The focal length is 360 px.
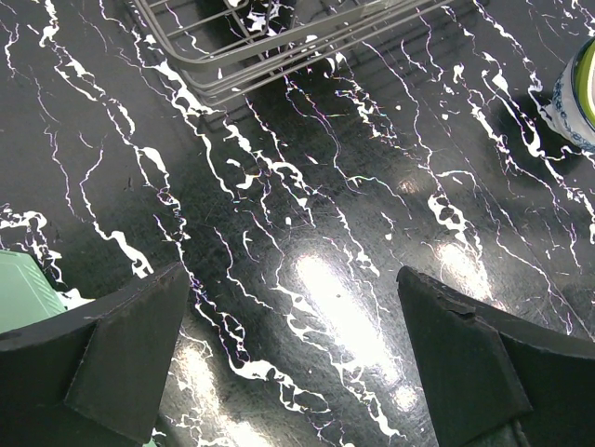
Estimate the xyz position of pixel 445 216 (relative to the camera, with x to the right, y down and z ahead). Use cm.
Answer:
(13.6, -1.0, 33.5)

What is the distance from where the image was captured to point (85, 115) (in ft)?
0.970

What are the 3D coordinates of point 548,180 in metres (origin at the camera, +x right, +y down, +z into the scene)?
(0.252, -0.047, 0.362)

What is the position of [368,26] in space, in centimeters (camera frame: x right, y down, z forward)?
(6.9, -19.8, 35.6)

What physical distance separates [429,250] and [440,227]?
0.024m

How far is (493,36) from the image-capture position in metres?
0.382

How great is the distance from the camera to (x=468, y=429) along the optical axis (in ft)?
0.302

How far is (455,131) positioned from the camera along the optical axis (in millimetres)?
353

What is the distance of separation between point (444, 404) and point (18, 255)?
0.935ft

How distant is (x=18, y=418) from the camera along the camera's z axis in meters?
0.060

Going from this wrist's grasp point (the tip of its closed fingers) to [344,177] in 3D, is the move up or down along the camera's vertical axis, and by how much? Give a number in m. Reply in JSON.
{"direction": "up", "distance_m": 0.063}

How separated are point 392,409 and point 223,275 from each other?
17.7 cm

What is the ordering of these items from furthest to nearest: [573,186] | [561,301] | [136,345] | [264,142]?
[573,186] > [561,301] > [264,142] > [136,345]

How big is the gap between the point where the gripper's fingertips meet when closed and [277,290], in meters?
0.152

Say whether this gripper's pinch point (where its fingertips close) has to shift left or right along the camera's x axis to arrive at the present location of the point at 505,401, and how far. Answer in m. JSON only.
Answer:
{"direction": "right", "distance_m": 0.046}

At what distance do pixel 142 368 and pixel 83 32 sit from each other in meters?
0.322

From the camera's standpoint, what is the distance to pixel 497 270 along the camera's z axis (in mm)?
334

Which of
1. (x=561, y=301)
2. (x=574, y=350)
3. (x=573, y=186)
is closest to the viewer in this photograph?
(x=574, y=350)

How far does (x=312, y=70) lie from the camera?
0.338 meters

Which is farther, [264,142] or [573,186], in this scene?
[573,186]

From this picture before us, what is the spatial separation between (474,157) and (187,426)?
34.4cm

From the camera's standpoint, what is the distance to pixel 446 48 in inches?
14.52

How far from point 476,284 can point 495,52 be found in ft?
0.806

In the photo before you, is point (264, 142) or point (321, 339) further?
point (264, 142)

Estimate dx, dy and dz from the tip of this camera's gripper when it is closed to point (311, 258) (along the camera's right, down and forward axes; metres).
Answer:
(0.013, 0.007, 0.157)

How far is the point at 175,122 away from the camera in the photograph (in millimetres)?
307

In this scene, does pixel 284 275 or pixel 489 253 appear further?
pixel 489 253
